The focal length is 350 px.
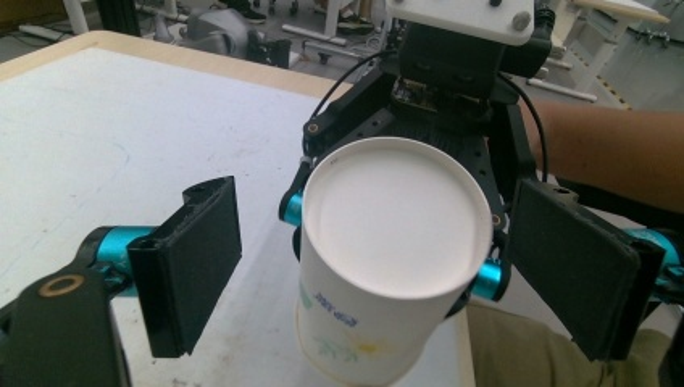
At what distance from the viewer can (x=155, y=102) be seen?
40.6 cm

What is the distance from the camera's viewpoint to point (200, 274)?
0.259 feet

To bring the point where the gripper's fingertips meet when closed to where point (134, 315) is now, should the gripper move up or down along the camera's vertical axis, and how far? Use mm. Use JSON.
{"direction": "down", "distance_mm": 68}

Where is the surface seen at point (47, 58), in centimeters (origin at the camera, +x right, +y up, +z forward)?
(-38.6, 17.7, 45.5)

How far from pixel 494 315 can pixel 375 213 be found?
0.32 m

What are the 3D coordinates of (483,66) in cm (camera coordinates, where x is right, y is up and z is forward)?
(5.8, 5.2, 14.3)

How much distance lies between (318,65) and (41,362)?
88.36 inches

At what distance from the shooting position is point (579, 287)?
0.246ft

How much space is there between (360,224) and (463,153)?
3.48 inches

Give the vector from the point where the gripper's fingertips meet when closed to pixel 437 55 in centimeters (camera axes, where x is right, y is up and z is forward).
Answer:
(3.0, 6.5, 3.2)

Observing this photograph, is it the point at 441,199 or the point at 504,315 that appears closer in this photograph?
the point at 441,199

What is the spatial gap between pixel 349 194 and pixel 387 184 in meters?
0.01

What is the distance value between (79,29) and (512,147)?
2326mm

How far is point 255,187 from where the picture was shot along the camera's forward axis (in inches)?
12.75

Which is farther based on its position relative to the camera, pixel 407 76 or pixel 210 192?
pixel 407 76

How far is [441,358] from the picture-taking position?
0.752 feet

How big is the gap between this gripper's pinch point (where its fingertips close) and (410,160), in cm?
2.3

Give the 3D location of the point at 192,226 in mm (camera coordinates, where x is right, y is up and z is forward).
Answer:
(-32, -7, 75)

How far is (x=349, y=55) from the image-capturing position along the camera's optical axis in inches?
88.76

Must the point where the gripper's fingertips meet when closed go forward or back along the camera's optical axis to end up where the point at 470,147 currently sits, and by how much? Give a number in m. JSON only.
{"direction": "forward", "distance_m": 0.055}

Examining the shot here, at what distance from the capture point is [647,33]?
3.46 m

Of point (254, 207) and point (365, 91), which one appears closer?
point (365, 91)

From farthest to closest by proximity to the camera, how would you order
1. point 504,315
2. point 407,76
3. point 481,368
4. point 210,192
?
point 504,315, point 481,368, point 407,76, point 210,192

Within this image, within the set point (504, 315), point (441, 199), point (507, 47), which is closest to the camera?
point (441, 199)

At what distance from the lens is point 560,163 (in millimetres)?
294

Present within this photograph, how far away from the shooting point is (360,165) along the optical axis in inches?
4.55

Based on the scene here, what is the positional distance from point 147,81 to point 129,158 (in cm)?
16.8
